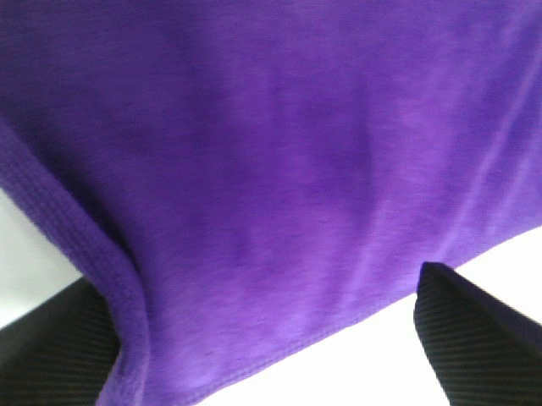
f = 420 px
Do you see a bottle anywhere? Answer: nope
